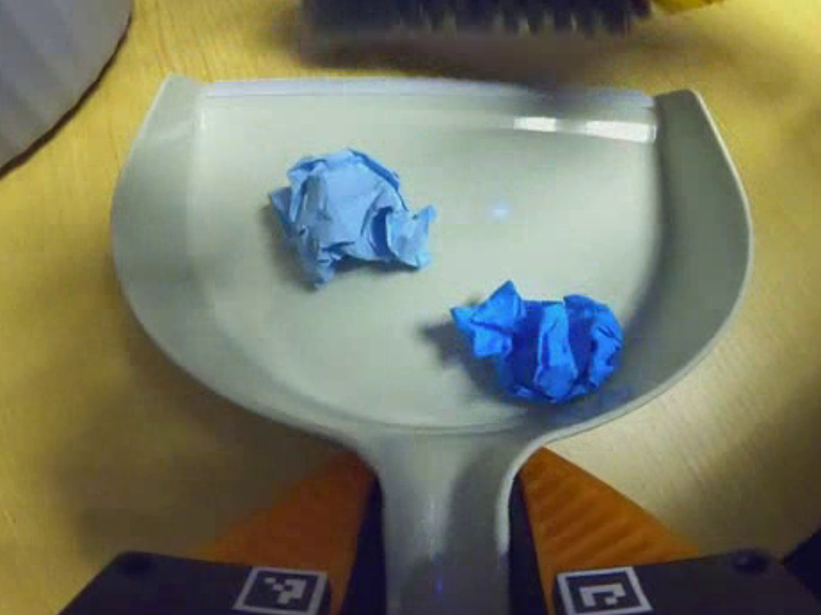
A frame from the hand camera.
[request] Suppose the image is cut down the middle and the two halves trade places. Would the grey dustpan then sit in the right-hand half?
[A] no
[B] yes
[reply] A
[request] A curtain is lowered over the photo from its top edge. Which of the dark blue paper ball or the grey dustpan gets covered first?
[A] the grey dustpan
[B] the dark blue paper ball
[reply] A
